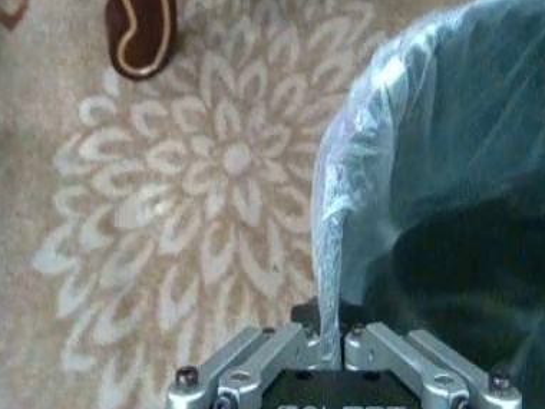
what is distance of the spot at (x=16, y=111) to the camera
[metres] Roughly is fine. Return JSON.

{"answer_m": 0.59}

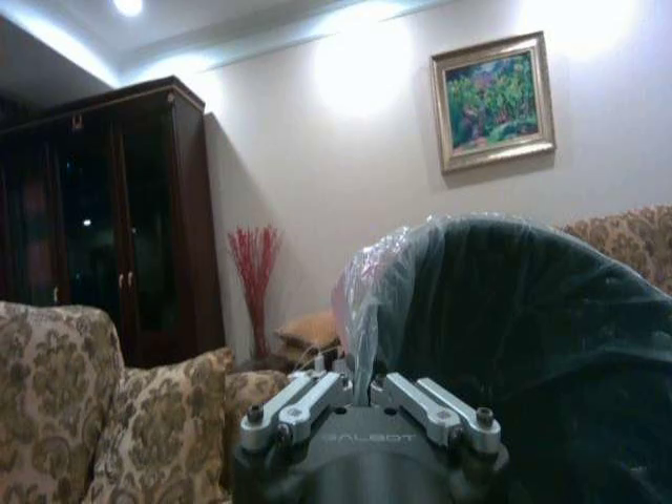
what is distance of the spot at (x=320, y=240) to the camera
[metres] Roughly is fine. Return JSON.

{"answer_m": 2.57}

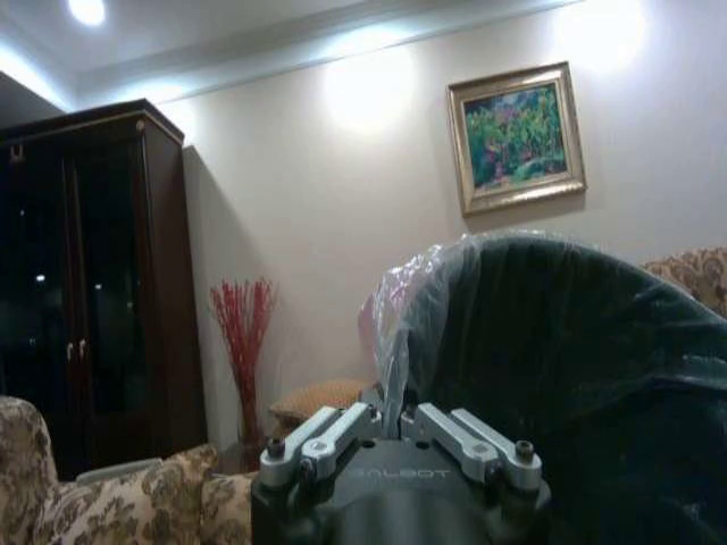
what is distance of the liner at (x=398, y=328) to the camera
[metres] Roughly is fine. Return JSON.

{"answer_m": 0.21}

